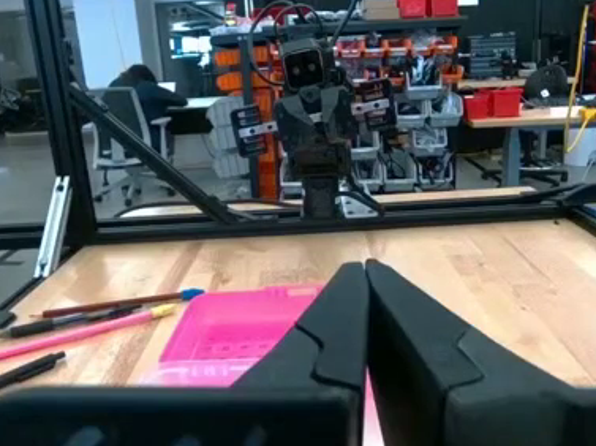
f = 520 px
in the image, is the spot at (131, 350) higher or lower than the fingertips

lower

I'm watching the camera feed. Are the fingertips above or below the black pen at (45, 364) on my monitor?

above

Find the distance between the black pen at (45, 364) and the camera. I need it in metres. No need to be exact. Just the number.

0.45

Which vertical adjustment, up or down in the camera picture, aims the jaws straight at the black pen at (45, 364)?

down

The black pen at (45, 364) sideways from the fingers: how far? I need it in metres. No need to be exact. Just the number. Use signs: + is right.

-0.25

